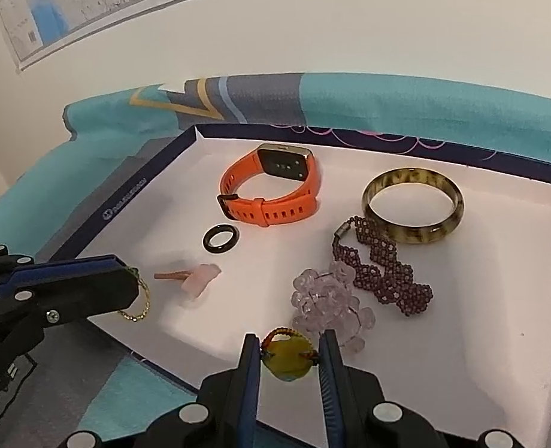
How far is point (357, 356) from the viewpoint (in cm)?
15.2

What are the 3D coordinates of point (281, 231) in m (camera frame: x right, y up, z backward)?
(0.004, -0.005, -0.222)

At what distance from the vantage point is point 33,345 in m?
0.105

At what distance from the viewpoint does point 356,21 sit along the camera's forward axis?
0.859 feet

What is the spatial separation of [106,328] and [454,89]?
11.55 inches

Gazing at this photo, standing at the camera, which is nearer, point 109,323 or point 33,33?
point 109,323

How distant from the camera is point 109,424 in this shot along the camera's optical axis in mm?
151

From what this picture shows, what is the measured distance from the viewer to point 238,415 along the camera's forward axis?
0.252 ft

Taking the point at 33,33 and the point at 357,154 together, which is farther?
the point at 33,33

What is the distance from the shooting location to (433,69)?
0.253 m

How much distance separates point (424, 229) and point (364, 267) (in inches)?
1.52

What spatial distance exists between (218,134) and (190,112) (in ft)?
0.378

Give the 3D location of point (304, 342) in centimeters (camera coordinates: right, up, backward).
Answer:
(1.0, -4.0, -12.0)

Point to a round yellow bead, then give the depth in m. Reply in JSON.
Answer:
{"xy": [288, 359], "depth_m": 0.118}

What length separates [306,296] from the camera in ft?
0.584

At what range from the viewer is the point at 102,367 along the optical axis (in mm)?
179

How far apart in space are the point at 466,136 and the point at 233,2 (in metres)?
0.239

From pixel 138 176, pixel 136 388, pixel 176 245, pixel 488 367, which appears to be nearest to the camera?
pixel 488 367
